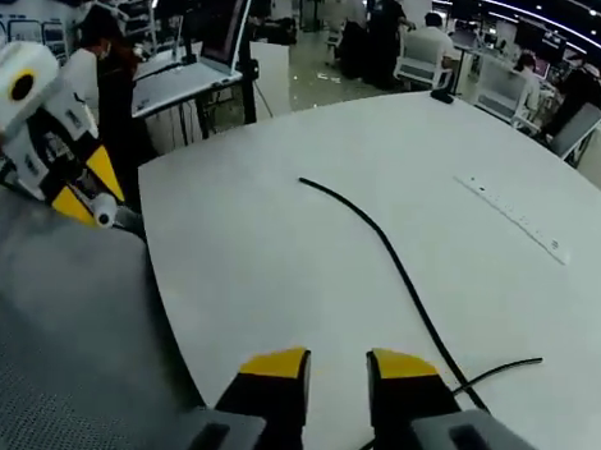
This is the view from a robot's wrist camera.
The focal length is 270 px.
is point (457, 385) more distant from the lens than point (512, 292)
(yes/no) No.
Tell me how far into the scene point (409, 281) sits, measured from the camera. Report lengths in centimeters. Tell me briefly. Looking through the camera, point (409, 281) is about 32.1 cm away.
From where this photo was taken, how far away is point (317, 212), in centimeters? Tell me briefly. Point (317, 212) has a depth from the camera of 42.3 cm.
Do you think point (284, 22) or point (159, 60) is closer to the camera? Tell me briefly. Of point (284, 22) and point (159, 60), the lower depth value goes to point (159, 60).
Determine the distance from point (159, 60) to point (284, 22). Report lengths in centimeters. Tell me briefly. Point (284, 22) lies at a distance from point (159, 60) of about 448.6 cm.
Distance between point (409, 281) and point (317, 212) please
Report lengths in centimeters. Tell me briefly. Point (409, 281) and point (317, 212) sit about 17.8 cm from each other.
